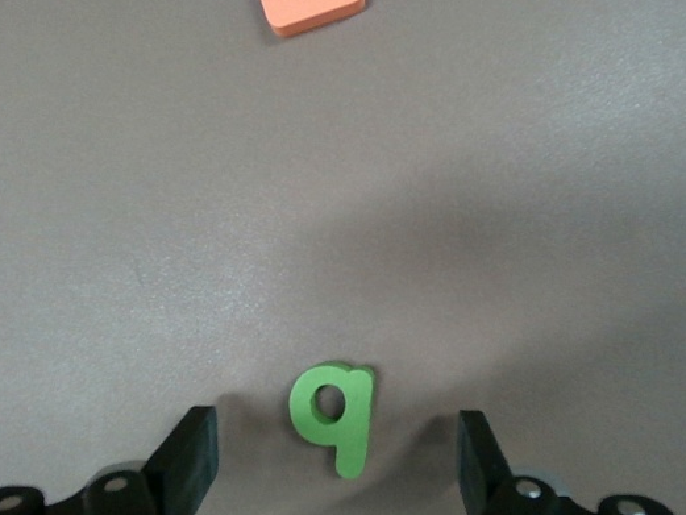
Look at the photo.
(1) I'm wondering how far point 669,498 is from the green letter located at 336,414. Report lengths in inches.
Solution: That's roughly 4.1 in.
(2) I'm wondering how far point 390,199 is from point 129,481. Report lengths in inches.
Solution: That's roughly 4.0 in.
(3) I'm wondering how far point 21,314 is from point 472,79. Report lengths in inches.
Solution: That's roughly 6.4 in.
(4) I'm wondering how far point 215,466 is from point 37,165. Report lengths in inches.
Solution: That's roughly 4.4 in.
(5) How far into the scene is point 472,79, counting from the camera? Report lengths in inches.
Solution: 6.3 in or so.
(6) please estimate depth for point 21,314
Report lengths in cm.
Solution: Estimated at 16.9 cm.
